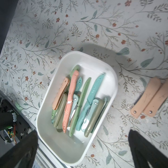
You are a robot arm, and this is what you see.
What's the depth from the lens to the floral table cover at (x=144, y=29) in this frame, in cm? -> 23.8
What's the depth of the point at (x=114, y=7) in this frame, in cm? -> 27.2
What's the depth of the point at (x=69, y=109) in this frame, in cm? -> 27.6
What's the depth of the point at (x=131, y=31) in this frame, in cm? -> 24.9
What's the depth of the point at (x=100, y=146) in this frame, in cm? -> 26.3
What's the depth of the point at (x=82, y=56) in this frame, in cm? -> 25.6
